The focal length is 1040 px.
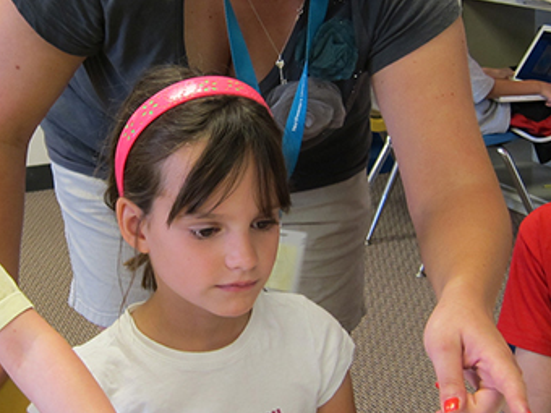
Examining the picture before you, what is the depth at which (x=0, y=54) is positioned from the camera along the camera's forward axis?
125cm

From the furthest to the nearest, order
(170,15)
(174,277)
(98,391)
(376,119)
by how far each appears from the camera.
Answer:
(376,119) > (170,15) > (174,277) > (98,391)

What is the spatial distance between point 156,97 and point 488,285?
0.40 metres

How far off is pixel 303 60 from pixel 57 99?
35cm

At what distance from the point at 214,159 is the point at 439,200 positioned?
1.00 ft

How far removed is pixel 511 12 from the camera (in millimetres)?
4119

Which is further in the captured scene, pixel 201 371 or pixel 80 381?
pixel 201 371

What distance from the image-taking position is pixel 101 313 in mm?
1562

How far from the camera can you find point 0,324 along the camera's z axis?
3.17ft

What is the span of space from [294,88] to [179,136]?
0.30 meters

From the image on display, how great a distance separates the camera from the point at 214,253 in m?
1.07

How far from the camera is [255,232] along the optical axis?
3.60 ft

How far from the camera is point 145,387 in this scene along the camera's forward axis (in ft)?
3.58

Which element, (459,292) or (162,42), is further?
(162,42)

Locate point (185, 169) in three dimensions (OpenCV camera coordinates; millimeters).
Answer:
(-94, -39, 1072)

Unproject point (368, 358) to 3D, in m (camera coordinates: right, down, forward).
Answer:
(0.24, 0.40, 2.83)

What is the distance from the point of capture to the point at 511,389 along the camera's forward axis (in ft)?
2.84

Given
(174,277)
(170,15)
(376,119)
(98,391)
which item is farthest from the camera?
(376,119)

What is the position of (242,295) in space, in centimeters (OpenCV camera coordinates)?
(-3, 9, 106)

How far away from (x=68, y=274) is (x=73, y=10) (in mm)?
2432

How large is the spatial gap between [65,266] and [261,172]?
274cm

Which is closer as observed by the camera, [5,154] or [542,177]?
[5,154]

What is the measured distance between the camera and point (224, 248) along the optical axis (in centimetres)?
107
